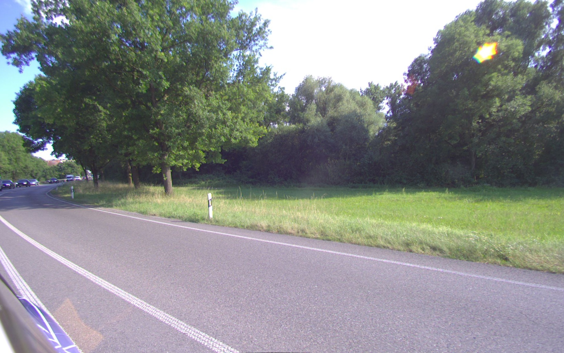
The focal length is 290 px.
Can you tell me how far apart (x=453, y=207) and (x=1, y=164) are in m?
97.2

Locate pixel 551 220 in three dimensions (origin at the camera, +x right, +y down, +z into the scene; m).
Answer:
(10.56, 1.68, 11.29)

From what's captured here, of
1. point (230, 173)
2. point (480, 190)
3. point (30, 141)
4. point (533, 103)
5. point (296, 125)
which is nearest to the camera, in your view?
point (480, 190)

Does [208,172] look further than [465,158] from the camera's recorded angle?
Yes

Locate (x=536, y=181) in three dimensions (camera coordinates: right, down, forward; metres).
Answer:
(22.06, 0.53, 24.94)

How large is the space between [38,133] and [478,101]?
41.3 meters

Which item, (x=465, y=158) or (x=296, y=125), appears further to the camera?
(x=296, y=125)

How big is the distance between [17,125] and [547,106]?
54.9m

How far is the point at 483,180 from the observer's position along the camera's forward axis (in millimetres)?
26710

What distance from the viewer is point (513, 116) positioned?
25.1m

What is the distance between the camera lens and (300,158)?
38.3 metres

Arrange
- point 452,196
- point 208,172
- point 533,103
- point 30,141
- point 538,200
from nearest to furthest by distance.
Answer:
point 538,200
point 452,196
point 533,103
point 30,141
point 208,172

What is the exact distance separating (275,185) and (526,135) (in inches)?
1008

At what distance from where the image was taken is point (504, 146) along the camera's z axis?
94.8 ft

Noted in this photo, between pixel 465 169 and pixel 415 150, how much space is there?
4840 millimetres

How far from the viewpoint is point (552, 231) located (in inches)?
360

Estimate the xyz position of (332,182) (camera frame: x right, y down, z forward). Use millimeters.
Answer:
(6320, 785, 33786)

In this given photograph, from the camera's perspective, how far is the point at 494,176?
2700 cm

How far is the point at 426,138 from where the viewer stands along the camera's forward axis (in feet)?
113

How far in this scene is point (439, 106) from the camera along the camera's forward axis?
95.9ft

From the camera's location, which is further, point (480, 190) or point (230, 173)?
point (230, 173)

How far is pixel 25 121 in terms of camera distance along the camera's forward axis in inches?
1212

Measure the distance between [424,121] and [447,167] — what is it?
16.4 ft
